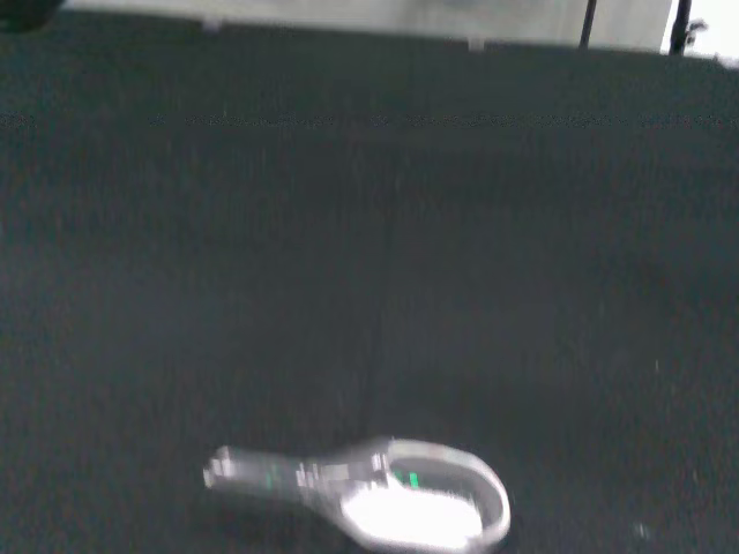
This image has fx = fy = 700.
Measured in 3D, the distance from pixel <180, 162> to pixel <403, 60> is 32 cm.
The photo places the weighing funnel located at <380, 496> at a depth of 26 cm.
The z-distance from the camera to pixel <590, 254> is 43 cm.
Seen from the camera, pixel <109, 259> lies at a depth of 40 cm.
Of pixel <89, 97> and pixel <403, 60>, the one nearer the lens is pixel <89, 97>.
The depth of pixel <318, 263> is 40 cm.
